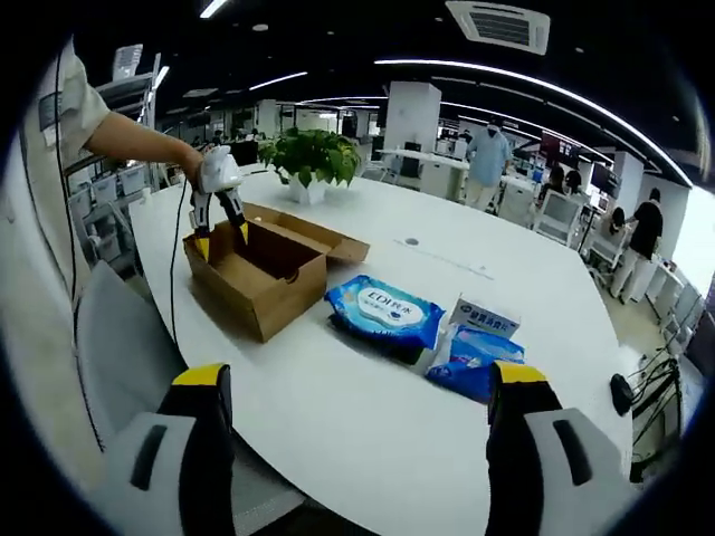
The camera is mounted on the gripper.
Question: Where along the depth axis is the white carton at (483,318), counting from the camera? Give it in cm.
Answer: roughly 33.9 centimeters

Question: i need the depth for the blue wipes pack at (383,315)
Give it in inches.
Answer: roughly 13.5 inches

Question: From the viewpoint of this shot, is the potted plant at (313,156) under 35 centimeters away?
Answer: nope

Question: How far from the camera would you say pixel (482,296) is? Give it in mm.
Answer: roughly 460 millimeters

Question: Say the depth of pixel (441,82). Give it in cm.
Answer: roughly 406.4 centimeters

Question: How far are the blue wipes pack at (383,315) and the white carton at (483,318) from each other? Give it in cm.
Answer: roughly 16.6 centimeters

